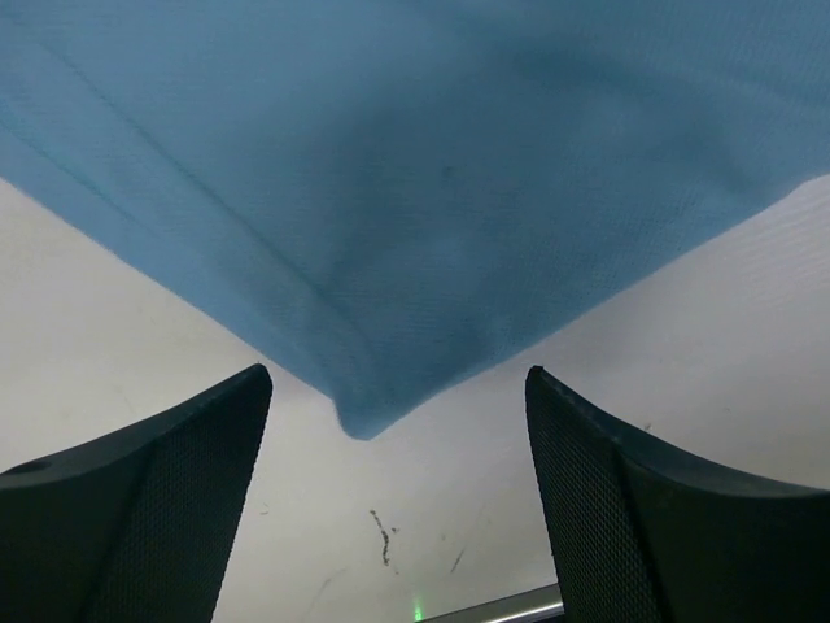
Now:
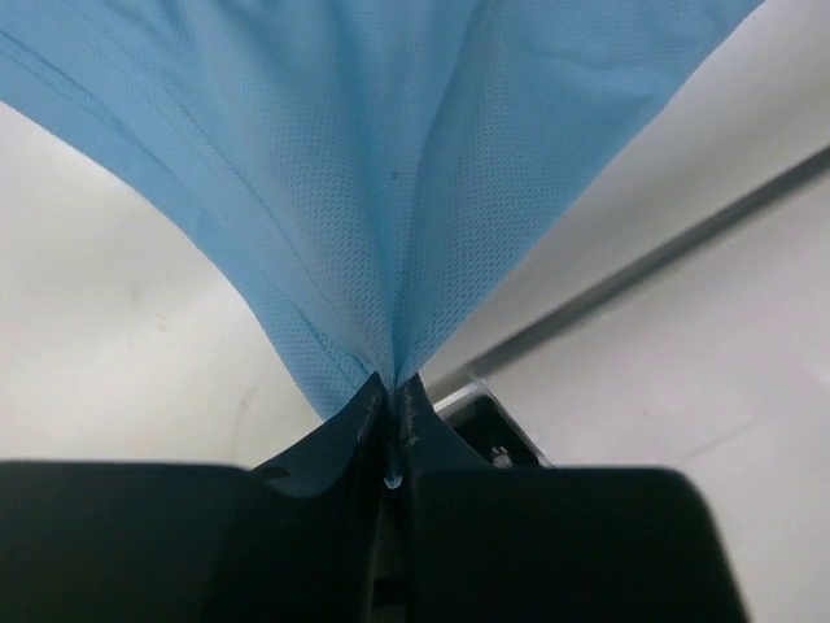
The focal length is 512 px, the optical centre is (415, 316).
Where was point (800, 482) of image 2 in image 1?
out of view
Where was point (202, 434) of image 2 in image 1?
[276, 598]
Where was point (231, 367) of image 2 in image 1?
[320, 551]
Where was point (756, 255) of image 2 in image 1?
out of view
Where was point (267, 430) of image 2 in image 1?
[341, 604]
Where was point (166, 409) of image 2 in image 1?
[246, 574]
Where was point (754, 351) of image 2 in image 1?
out of view
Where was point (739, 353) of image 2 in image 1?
out of view
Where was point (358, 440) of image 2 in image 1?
on the gripper
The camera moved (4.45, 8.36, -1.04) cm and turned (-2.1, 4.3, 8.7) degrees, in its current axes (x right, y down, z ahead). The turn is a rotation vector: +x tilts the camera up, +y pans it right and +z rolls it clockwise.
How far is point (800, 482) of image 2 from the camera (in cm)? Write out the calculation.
In image 1: out of view, so can't triangulate
Depth ~ 35.8 cm
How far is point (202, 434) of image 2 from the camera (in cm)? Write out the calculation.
In image 1: (276, 598)
Lens distortion: small
Corrected for the turn = (276, 598) rotated by (2.1, -4.3, -8.7) degrees = (281, 600)
Shift in y = 600 - 434 = 166 px
Pixels from centre = 600 - 316 = 284 px
Depth = (focal length * move down - pixels from centre * move ahead) / shift = (512 * 8.36 - 284 * (-1.04)) / 166 = (4280.32 - (-295.36)) / 166 = 4575.68 / 166 = 27.6 cm
